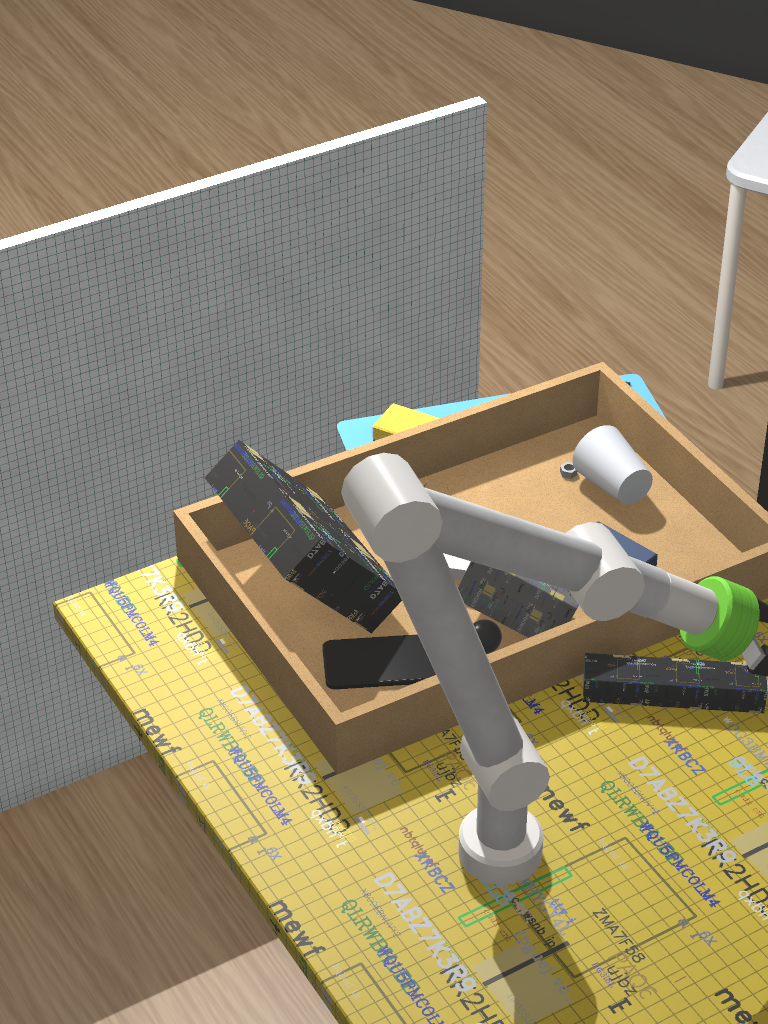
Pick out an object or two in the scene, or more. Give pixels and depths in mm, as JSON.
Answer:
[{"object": "ball", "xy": [488, 634], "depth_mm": 2380}, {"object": "phone", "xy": [375, 662], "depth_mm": 2384}]

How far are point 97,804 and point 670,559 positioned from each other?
1.059m

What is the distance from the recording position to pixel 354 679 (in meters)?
2.363

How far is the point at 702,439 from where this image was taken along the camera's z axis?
382.8cm

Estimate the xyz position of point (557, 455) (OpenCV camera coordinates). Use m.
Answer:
(0.218, -0.071, 2.682)

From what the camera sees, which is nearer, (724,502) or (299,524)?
(299,524)

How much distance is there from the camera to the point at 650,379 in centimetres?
396.8

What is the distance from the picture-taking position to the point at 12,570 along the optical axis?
9.497 feet

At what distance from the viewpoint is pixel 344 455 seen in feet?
8.423

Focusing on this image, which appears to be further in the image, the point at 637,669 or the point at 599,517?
the point at 599,517

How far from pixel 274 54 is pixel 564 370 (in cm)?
137.9

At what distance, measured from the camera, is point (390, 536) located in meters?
1.801

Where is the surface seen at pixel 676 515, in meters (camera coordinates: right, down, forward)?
(0.354, 0.004, 2.590)

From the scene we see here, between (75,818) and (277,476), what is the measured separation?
3.033 feet

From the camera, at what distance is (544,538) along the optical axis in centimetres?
194.6

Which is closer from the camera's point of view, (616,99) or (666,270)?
(666,270)

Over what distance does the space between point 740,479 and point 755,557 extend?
1.338 meters

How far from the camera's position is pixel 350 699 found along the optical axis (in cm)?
235.0
